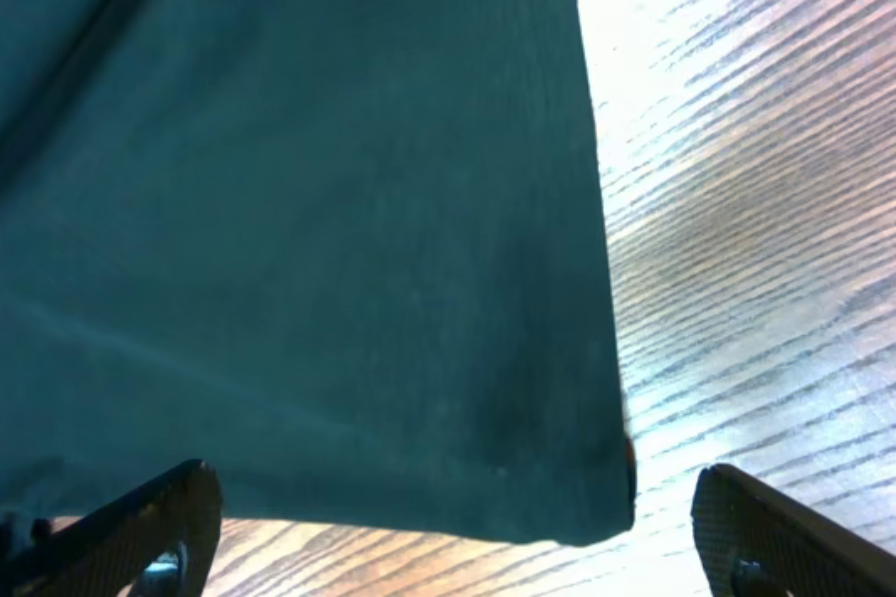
fingertip plane to the cloth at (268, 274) ... 0.143 metres
the cloth L/R of the gripper ... left
